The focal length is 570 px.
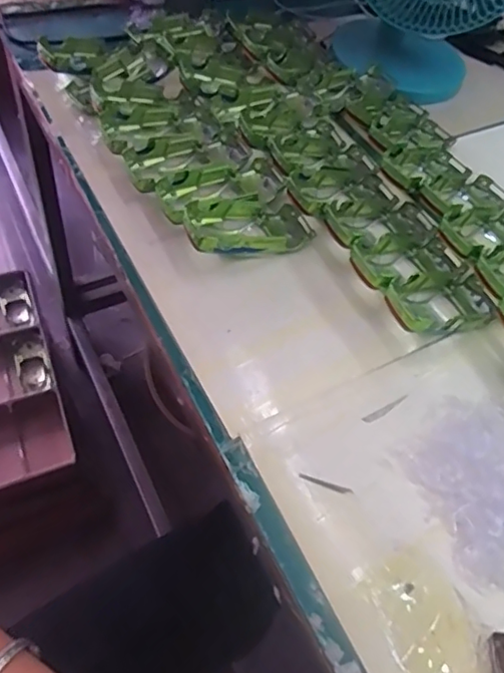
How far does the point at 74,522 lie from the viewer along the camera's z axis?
112.8 cm

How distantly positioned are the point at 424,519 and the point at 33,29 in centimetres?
74.8

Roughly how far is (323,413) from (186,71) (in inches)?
16.95

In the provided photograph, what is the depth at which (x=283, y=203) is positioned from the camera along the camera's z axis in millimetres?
581

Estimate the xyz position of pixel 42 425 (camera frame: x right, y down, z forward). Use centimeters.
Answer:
(-36.7, 15.3, 103.9)

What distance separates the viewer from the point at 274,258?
55.0 cm

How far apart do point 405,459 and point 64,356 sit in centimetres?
102.8

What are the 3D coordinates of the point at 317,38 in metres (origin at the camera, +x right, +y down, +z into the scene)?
(0.093, -0.427, 0.777)

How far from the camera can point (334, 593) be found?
1.290 ft

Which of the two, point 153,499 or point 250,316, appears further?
point 153,499

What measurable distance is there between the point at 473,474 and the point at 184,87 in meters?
0.52

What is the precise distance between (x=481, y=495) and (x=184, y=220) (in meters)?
0.34

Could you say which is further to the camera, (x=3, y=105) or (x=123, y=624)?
(x=3, y=105)

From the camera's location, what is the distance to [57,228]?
1089mm

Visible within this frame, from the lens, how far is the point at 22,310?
1.17m

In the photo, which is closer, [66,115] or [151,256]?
[151,256]

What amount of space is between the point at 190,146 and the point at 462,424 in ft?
1.28

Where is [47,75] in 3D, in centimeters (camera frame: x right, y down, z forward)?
(-24.5, -31.3, 66.6)

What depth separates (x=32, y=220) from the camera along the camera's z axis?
136.3cm

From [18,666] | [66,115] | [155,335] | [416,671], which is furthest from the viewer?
[66,115]

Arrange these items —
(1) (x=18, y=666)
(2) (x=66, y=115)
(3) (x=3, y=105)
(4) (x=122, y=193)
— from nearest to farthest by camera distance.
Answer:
(1) (x=18, y=666)
(4) (x=122, y=193)
(2) (x=66, y=115)
(3) (x=3, y=105)

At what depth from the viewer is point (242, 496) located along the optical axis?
427 millimetres

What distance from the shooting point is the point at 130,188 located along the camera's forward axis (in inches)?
22.95
